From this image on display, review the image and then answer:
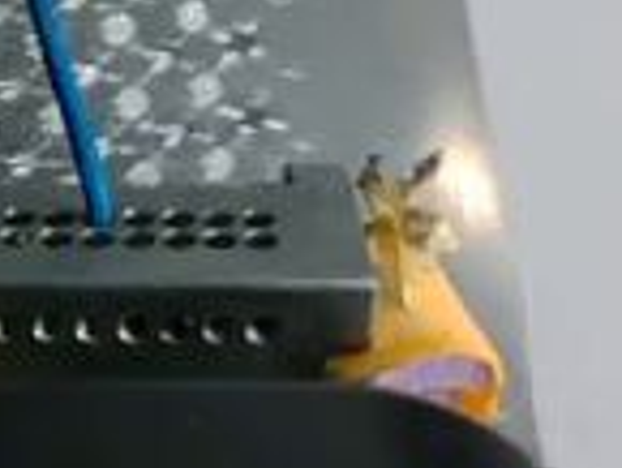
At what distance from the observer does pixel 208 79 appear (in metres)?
0.337

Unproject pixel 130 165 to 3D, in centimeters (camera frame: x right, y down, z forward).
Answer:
(-4.7, -1.8, 33.6)

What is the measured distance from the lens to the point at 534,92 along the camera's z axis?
0.363m

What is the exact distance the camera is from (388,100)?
0.346 metres

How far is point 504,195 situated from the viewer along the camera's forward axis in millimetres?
364

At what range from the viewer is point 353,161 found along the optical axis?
0.346 m

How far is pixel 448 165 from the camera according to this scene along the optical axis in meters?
0.351

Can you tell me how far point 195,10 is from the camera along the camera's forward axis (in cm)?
33.5

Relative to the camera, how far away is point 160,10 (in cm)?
33.3

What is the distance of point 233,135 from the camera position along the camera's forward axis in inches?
13.38
